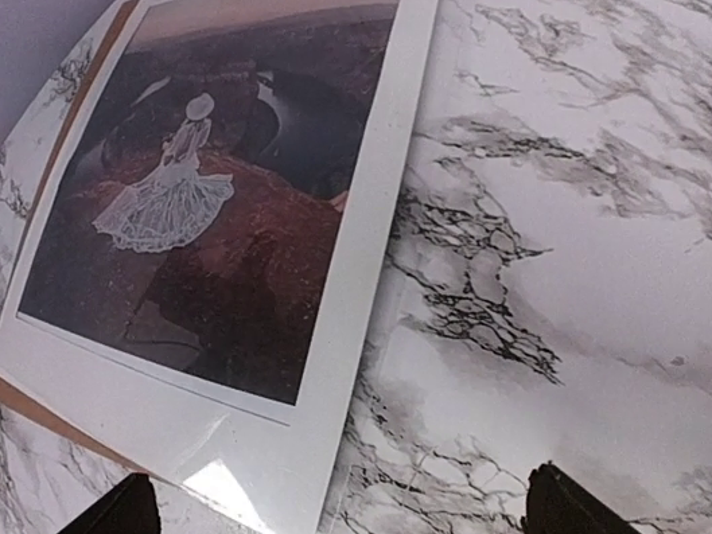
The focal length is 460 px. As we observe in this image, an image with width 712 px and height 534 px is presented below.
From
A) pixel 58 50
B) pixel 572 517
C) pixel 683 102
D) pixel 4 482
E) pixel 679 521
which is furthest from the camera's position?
pixel 58 50

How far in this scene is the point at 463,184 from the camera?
21.8 centimetres

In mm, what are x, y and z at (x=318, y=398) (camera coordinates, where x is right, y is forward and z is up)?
(-17, 201, -59)

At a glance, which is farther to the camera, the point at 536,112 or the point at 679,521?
the point at 536,112

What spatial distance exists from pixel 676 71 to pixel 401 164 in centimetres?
16.6

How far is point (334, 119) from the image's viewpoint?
0.818ft

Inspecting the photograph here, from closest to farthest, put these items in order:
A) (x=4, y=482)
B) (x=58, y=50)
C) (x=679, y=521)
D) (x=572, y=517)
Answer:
(x=572, y=517), (x=679, y=521), (x=4, y=482), (x=58, y=50)

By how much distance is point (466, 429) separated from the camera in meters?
0.18

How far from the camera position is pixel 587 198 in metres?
0.20

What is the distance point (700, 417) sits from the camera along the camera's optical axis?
152 millimetres

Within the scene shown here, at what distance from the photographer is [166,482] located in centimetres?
21.4

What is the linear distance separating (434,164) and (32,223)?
12.94 inches

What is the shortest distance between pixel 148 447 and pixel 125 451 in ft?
0.07

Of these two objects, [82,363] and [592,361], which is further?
[82,363]

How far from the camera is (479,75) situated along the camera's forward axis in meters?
0.23

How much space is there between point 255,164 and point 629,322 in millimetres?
209

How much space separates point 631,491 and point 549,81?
0.20 metres

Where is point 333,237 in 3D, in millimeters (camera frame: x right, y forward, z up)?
(-11, 225, 14)

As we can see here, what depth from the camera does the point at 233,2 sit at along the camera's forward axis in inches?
12.85

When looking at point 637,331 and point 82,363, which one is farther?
point 82,363

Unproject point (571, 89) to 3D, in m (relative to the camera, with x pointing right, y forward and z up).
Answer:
(0.114, 0.215, 0.093)

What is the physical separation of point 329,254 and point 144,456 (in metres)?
0.15

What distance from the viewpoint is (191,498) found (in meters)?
0.21
